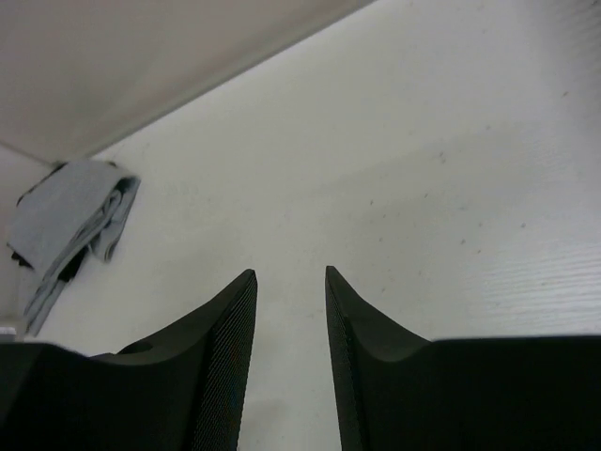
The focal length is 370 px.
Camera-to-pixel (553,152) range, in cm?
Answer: 28.9 cm.
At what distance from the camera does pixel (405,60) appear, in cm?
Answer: 39.7 cm.
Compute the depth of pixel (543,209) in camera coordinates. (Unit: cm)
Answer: 28.1 cm.
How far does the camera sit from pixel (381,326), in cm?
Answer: 8.7 cm.
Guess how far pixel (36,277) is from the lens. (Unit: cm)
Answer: 63.9 cm.
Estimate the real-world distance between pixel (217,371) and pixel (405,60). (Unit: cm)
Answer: 39.9 cm.
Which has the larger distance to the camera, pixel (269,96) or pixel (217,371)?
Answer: Pixel (269,96).
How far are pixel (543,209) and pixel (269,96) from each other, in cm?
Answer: 35.6 cm.
